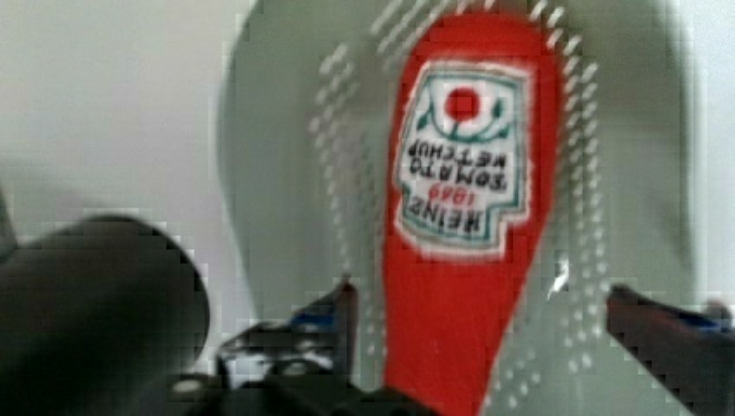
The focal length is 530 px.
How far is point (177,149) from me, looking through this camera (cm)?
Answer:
24.5 cm, roughly.
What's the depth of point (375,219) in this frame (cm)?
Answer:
Estimated at 24.3 cm.
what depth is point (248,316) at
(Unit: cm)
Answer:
Close to 24.5 cm.
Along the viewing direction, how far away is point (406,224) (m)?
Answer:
I'd estimate 0.217 m.
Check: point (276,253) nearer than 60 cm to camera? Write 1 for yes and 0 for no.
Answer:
1
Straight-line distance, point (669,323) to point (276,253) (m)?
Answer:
0.166 m
